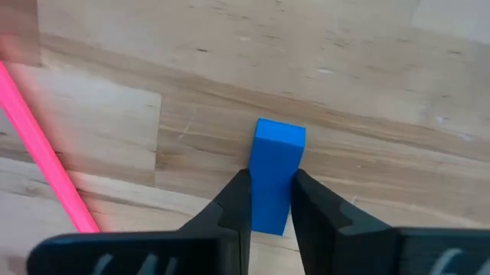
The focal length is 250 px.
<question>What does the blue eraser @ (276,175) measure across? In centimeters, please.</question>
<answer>1.6 centimeters</answer>
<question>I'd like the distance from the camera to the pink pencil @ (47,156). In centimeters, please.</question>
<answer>9.9 centimeters</answer>
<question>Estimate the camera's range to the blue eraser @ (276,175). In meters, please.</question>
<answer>0.097 meters</answer>
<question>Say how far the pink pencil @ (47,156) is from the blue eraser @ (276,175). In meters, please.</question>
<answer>0.093 meters</answer>
